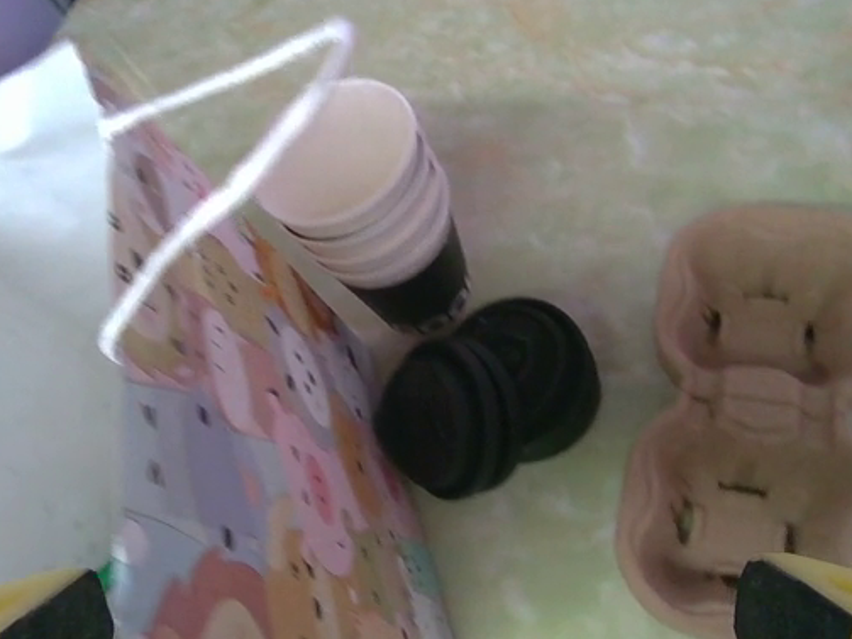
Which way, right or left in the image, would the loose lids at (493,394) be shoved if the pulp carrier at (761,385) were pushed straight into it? left
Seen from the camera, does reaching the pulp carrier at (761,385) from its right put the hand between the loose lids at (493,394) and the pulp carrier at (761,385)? no
